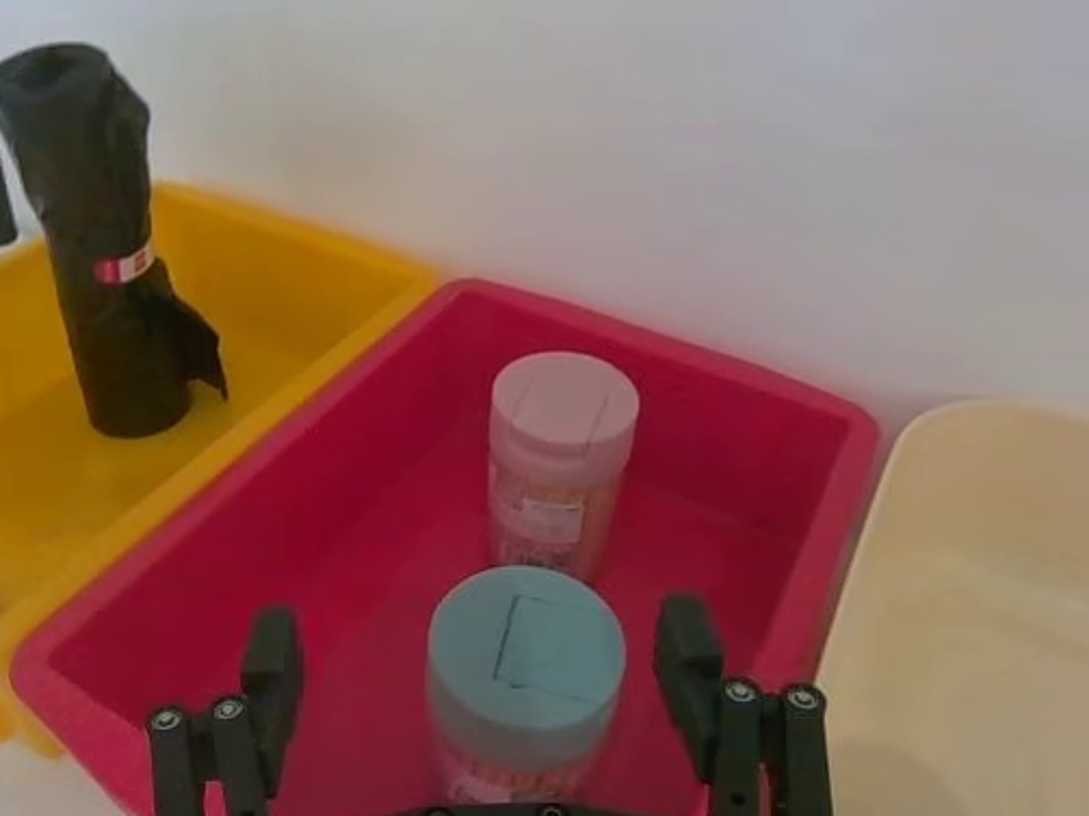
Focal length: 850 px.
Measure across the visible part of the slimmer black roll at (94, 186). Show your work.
True span: about 16.3 cm
Opposite edges: (49, 45), (170, 425)
Span in the image = sqrt((170 - 49)^2 + (425 - 45)^2) = 399 px
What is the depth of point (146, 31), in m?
0.417
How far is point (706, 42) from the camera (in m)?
0.291
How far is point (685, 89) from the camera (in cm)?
30.5
